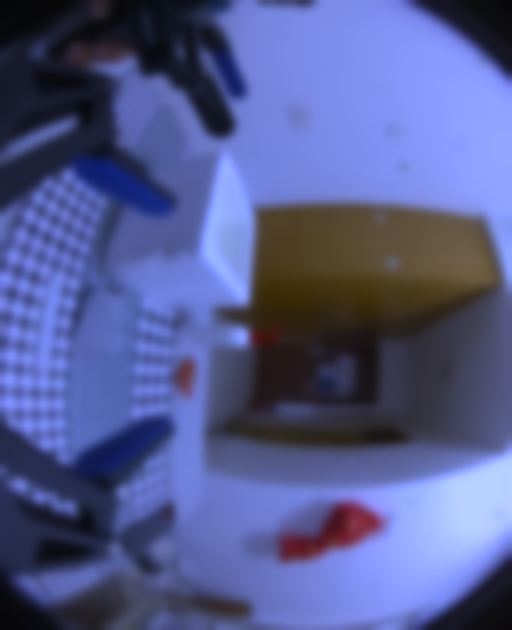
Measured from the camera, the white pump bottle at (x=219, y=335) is 43.5 centimeters away.
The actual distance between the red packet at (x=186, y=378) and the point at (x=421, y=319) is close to 266.4 centimeters.
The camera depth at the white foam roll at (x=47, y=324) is 19.3 centimeters.
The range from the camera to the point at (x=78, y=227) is 23.6 centimeters.
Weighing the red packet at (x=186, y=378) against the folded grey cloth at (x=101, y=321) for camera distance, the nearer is the folded grey cloth.
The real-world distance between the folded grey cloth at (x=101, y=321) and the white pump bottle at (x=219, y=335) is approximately 21.9 centimeters.
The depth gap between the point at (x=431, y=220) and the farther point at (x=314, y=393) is 229.8 centimeters.
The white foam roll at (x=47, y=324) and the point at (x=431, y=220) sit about 206.0 centimeters from each other.
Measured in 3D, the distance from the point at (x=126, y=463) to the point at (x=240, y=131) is 141.1 centimeters.
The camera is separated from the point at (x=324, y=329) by 301.0 centimeters.
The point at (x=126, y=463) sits 6.6 centimeters from the camera.
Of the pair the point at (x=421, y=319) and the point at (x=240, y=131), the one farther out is the point at (x=421, y=319).
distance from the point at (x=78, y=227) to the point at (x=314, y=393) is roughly 383.8 centimeters
